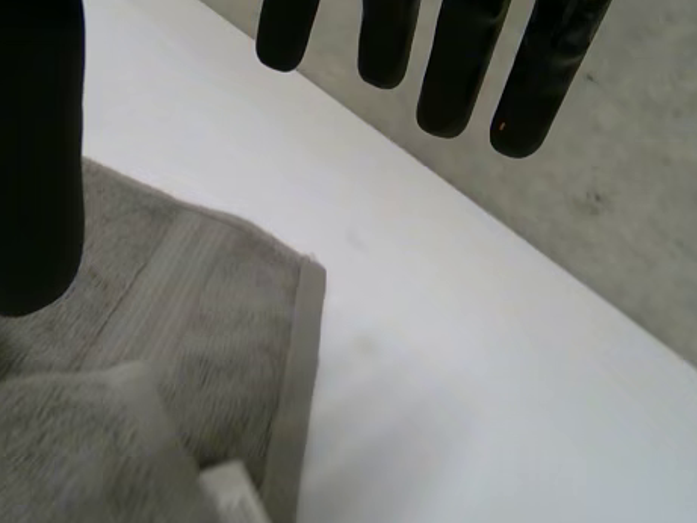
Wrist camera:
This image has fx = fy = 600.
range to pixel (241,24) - 80.7 centimeters.
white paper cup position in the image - Not in the image.
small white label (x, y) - (244,519)
